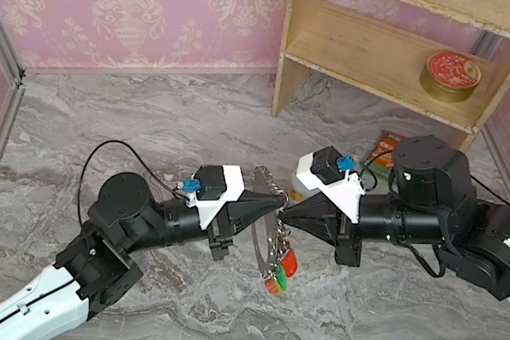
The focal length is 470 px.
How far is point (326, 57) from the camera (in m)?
0.97
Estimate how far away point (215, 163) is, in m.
1.05
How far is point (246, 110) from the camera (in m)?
1.15
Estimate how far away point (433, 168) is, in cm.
47.3
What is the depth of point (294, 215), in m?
0.60
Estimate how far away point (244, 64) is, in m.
1.26
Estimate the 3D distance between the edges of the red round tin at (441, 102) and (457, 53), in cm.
10.3
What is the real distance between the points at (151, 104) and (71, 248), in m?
0.64
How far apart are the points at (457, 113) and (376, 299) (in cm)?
36.9
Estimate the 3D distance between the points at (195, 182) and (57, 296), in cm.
19.3
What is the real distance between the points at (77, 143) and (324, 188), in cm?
71.7
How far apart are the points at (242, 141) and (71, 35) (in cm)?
50.7
